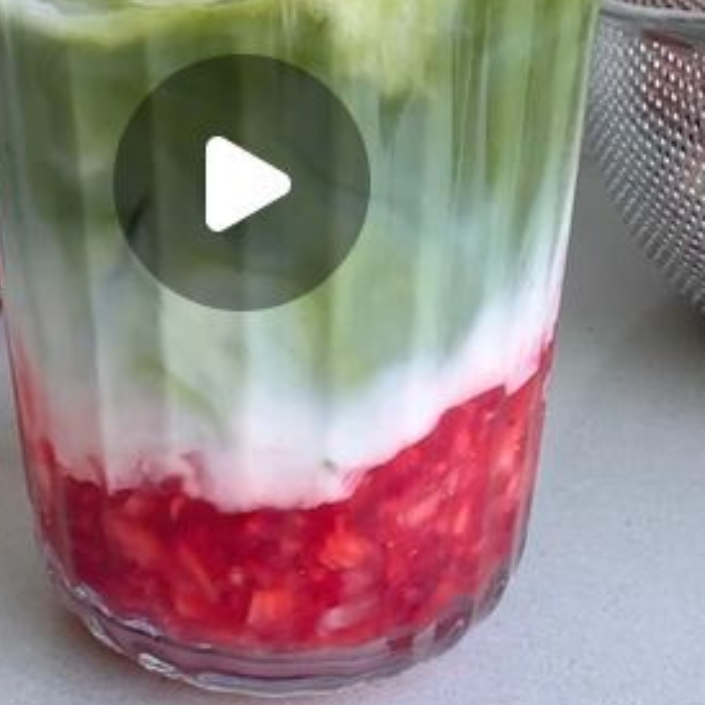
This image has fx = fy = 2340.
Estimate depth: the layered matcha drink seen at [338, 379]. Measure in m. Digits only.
0.293
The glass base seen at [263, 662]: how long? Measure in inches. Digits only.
2.0
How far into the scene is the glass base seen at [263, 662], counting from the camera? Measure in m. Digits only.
0.310
